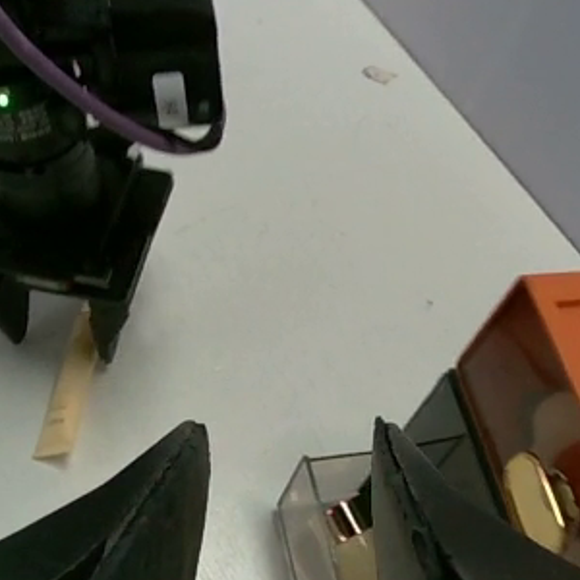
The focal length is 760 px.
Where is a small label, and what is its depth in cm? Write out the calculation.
Pixel: (169, 84)
Edge pixels: (166, 71), (174, 129)
Span in pixels = sqrt((174 - 166)**2 + (129 - 71)**2) = 59 px
Actual span ~ 2.5 cm
Distance from the camera = focal length * actual span / span in pixels = 760 * 2.5 / 59 = 32.2 cm
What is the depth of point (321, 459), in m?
0.477
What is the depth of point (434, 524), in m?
0.094
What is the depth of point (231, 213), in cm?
58.3
